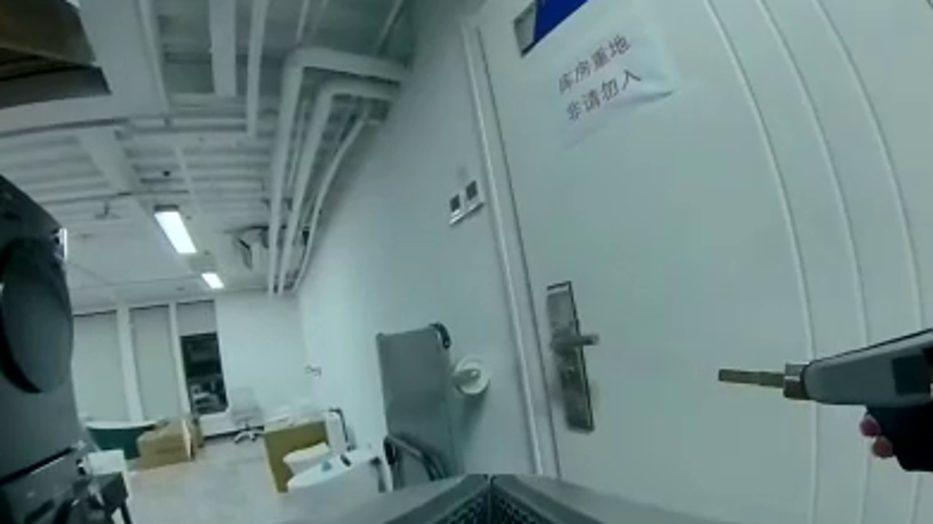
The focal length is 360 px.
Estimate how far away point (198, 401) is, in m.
3.752
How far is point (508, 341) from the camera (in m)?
1.011
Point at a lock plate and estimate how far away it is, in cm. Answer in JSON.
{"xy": [570, 358], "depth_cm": 77.2}
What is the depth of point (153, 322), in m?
3.533
